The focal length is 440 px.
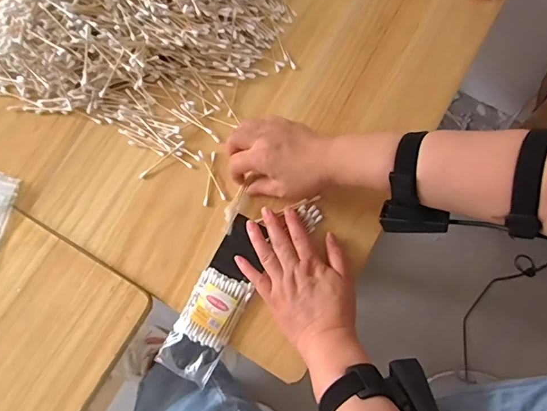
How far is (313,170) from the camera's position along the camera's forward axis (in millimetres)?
448

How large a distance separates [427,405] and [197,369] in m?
0.24

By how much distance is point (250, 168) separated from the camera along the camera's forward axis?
19.01 inches

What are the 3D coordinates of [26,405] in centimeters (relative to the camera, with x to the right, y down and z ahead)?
(-26.4, 21.3, 47.8)

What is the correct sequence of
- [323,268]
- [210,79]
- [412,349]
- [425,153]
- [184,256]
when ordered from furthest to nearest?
[412,349], [210,79], [184,256], [323,268], [425,153]

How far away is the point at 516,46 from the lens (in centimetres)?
80.4

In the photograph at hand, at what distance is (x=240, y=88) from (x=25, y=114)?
0.932ft

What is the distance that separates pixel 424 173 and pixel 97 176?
0.40 meters

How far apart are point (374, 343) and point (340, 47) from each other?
2.084 ft

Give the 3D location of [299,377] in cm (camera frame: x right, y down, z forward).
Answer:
(2.8, 18.4, 47.2)

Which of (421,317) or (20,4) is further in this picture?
(421,317)

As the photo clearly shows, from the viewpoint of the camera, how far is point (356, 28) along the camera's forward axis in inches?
23.17

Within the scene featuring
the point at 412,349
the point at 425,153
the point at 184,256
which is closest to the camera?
the point at 425,153

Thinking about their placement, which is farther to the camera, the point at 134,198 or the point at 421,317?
the point at 421,317

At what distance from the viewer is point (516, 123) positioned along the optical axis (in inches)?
42.49

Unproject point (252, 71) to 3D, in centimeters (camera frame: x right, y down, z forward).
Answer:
(-2.8, -17.6, 57.2)

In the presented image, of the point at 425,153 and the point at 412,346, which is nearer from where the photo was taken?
the point at 425,153

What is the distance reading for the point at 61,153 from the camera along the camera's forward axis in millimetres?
563

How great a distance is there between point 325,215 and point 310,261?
67 mm

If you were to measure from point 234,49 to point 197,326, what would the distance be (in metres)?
0.35

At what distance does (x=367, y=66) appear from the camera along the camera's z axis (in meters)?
0.57

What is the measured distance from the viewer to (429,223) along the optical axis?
44.6 cm

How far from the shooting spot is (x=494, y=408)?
1.345ft
